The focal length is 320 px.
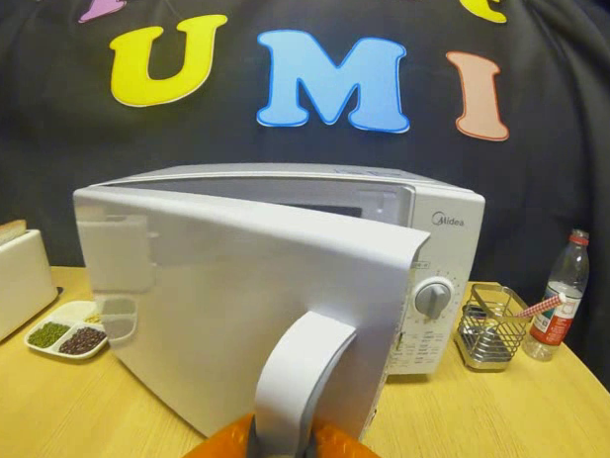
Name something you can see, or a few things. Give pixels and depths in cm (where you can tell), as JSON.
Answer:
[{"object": "white microwave", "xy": [446, 249], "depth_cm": 27.3}, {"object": "round wooden table", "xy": [16, 437]}, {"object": "red-and-white striped straw", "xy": [538, 307], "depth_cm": 30.5}, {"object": "microwave door", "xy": [233, 299], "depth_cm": 14.0}, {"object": "wire basket", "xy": [492, 328]}, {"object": "door handle", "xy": [298, 388], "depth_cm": 9.5}]

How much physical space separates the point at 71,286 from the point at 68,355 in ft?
1.033

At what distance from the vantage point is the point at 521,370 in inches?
12.69

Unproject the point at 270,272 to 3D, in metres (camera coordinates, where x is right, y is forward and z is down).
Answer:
(-0.013, 0.125, 0.019)

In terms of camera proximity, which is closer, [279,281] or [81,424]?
[279,281]

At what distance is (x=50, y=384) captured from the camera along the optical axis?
10.62 inches

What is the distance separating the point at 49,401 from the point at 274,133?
0.687 meters

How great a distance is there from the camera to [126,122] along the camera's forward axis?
66.8 cm

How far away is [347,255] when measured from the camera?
0.105m

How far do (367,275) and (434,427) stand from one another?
276 mm

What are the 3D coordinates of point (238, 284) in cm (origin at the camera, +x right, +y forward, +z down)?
(-2.9, 13.6, 2.7)

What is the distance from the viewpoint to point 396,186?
0.856 ft

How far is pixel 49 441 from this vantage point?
0.593ft

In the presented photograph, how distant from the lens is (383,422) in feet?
0.851

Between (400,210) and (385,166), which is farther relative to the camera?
(385,166)

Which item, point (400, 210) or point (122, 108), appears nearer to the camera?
point (400, 210)

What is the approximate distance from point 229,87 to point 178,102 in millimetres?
124

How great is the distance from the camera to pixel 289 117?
2.238 feet
